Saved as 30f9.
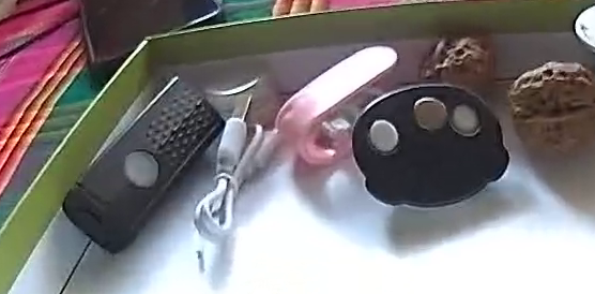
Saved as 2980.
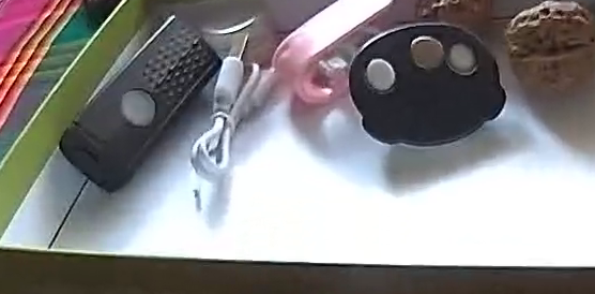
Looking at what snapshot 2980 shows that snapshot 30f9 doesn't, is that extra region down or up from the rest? down
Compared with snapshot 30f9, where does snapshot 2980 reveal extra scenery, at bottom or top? bottom
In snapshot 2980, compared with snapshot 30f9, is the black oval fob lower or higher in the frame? higher
